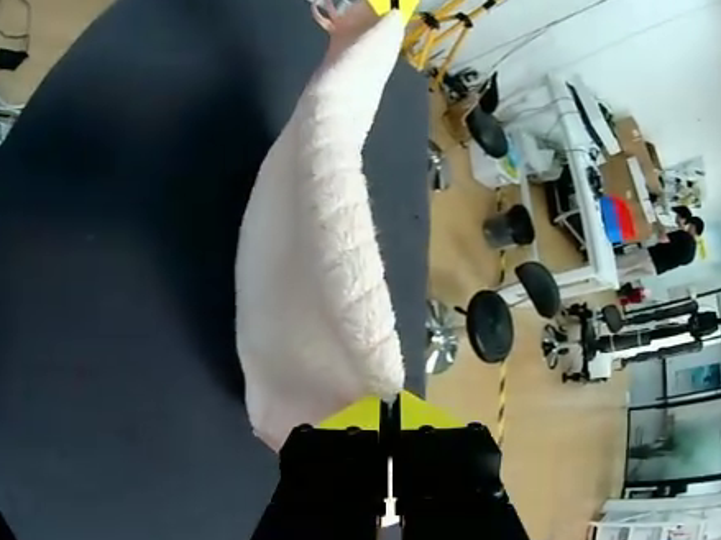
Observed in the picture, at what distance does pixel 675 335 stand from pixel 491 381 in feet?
5.047

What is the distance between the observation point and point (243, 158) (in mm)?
434

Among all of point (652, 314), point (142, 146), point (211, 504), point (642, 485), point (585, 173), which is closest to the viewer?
point (211, 504)

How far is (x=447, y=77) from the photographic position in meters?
2.051

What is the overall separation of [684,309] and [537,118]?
1.816 m

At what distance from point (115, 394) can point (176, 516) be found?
0.485ft

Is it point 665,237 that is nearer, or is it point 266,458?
point 266,458

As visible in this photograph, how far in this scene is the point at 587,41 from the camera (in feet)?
4.918

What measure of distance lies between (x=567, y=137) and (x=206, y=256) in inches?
77.28

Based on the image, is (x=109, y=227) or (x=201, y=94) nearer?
(x=109, y=227)

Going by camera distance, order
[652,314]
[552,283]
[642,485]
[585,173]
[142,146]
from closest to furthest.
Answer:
1. [142,146]
2. [552,283]
3. [585,173]
4. [652,314]
5. [642,485]

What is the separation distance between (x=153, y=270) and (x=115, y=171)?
0.135 metres

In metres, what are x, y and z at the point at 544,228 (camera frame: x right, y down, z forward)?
(1.430, -0.330, 2.425)

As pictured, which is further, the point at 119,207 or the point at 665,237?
the point at 665,237

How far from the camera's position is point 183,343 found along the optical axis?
338 millimetres

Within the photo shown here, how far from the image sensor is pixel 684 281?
289.2 cm

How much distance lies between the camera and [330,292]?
11.8cm

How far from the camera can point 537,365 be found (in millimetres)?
2022

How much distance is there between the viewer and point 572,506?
194.5cm

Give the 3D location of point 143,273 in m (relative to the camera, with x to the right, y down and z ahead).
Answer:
(-0.243, 0.003, 0.332)

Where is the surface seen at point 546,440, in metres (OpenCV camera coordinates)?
(1.239, 1.172, 1.901)

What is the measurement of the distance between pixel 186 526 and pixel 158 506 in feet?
0.127

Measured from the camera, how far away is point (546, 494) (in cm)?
177.4
